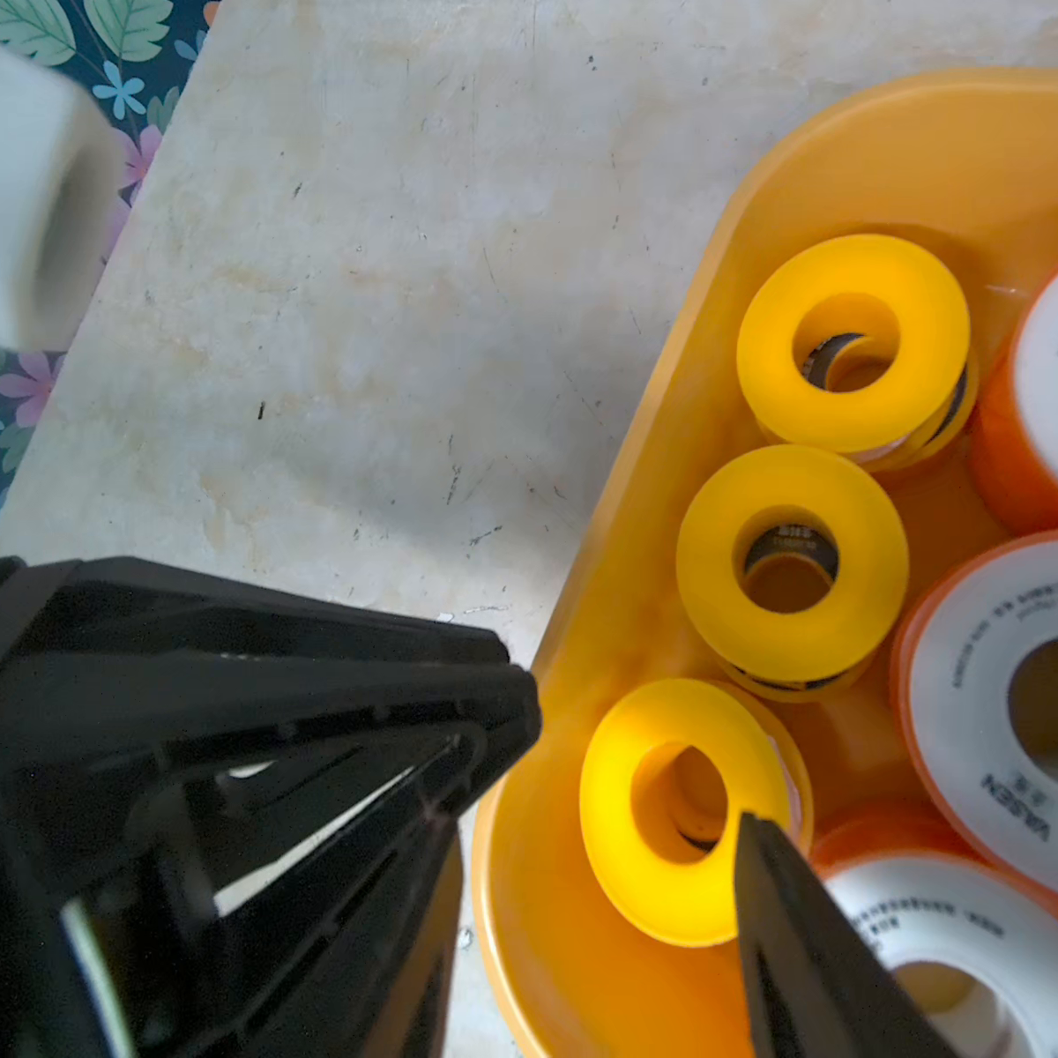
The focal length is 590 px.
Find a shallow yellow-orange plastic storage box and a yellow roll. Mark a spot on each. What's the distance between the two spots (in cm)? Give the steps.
Shallow yellow-orange plastic storage box: pixel (990, 163), depth ≈ 15.5 cm
Yellow roll: pixel (667, 883), depth ≈ 14.0 cm
Difference in the image plane ≈ 18.8 cm
Depth difference = 15.5 − 14.0 = 1.5 cm
Distance = √(difference in the image plane² + depth difference²) = √(18.8² + 1.5²) = 18.9 cm
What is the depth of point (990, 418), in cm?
15.1
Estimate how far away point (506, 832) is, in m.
0.142
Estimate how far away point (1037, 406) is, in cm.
13.5
